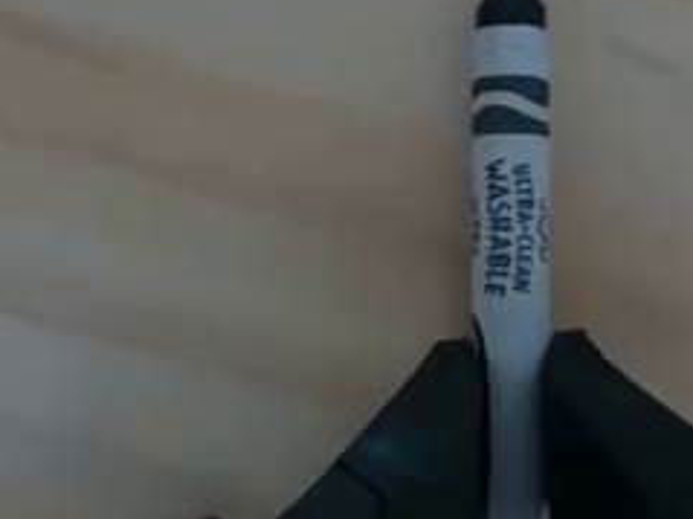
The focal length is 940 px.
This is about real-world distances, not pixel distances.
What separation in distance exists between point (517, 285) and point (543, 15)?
1.08 inches

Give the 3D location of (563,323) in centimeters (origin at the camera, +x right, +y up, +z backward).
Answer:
(2.3, -0.7, -9.9)

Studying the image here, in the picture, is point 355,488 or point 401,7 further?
point 401,7

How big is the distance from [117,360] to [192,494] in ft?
0.054

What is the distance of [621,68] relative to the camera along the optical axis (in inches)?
3.78

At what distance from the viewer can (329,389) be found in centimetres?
10.3

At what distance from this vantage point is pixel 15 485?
108 millimetres

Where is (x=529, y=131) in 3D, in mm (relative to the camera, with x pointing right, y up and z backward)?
(18, 13, -92)

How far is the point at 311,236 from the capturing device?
10.2 centimetres

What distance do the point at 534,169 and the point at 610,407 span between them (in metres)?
0.024

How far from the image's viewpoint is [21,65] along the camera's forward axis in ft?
0.341

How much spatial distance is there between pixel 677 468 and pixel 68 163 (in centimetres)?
7.0

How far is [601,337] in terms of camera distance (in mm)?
99

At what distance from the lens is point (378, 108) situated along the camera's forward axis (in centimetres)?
10.0

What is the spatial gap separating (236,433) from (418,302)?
24mm

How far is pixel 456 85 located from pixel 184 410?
0.046 m

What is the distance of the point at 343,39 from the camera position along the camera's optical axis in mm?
99

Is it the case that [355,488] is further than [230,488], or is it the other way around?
[230,488]

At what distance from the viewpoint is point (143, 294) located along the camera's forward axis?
0.342 ft

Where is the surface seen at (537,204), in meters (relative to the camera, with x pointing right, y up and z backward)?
(0.019, 0.006, -0.093)

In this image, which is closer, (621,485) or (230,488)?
(621,485)
